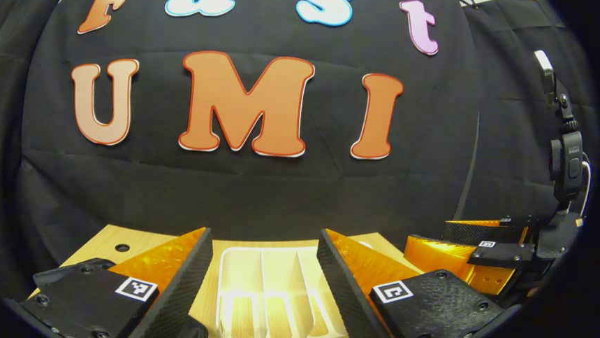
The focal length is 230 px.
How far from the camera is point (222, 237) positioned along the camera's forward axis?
624mm

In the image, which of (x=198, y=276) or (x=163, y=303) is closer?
(x=163, y=303)

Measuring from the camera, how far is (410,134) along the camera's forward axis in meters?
0.615

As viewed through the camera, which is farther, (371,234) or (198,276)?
(371,234)

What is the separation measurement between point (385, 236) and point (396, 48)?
0.712 meters

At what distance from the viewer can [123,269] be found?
6.8cm

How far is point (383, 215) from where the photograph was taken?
73.1 centimetres

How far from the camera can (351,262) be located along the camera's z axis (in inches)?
4.05

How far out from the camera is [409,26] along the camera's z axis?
19.31 inches

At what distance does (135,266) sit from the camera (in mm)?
74

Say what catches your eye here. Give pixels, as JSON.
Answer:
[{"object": "white bookshelf", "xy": [265, 271]}]

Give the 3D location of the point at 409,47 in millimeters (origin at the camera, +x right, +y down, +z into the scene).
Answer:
(349, -390, 517)

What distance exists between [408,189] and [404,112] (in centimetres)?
28.1

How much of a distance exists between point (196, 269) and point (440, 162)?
28.54 inches

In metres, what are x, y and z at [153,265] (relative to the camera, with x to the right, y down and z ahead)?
(-0.065, 0.055, 0.079)

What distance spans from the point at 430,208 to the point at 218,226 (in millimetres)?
697

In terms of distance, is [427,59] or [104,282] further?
[427,59]

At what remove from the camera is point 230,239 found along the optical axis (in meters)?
0.641
